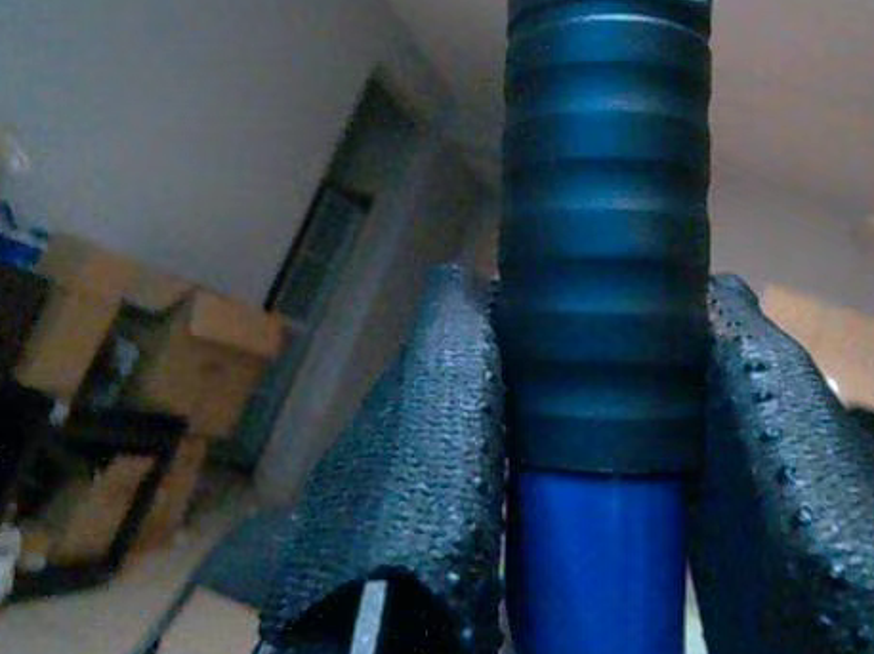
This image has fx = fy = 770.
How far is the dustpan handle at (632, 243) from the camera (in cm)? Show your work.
Actual span ≈ 2.3 cm
Endpoints: (501, 242), (709, 245)
Span in pixels = √((709 − 501)² + (245 − 242)²) = 208 px
Distance = focal length × actual span / span in pixels = 770 × 2.3 / 208 = 8.5 cm
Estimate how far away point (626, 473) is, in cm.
7.8
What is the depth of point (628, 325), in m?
0.08
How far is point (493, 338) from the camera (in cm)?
8.5
